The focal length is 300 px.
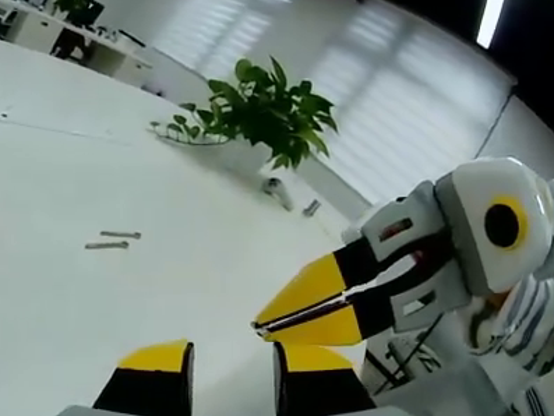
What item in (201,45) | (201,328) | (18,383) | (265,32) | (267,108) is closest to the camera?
(18,383)

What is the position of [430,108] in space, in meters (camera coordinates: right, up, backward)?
(1.328, 0.831, -2.170)

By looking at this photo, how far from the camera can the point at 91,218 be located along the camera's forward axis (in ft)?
0.894

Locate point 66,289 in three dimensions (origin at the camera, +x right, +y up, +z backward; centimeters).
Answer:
(-16.3, -6.5, -18.3)

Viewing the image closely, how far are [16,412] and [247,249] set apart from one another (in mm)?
419

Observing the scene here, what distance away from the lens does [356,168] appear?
7.819 ft

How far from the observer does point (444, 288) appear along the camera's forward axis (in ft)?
0.495

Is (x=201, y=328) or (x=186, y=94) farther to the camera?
(x=186, y=94)

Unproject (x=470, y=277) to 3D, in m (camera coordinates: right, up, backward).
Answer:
(0.119, -0.039, -0.147)

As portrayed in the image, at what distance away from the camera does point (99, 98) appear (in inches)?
24.73

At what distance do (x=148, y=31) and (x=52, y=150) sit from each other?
13.713 feet

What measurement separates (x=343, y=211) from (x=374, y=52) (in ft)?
4.878

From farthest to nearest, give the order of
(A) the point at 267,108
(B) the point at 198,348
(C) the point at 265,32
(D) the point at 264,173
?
(C) the point at 265,32
(D) the point at 264,173
(A) the point at 267,108
(B) the point at 198,348

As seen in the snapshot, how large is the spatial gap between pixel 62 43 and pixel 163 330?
3.693 metres

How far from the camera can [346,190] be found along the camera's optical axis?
7.887ft

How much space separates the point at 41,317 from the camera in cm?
14.6

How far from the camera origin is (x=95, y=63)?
104.07 inches

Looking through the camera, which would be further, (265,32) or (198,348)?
(265,32)

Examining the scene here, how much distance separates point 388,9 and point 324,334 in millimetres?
3164

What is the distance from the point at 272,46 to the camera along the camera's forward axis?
2.703 metres

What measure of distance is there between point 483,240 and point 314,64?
2.781m

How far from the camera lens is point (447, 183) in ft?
0.500

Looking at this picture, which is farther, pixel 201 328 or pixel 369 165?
pixel 369 165
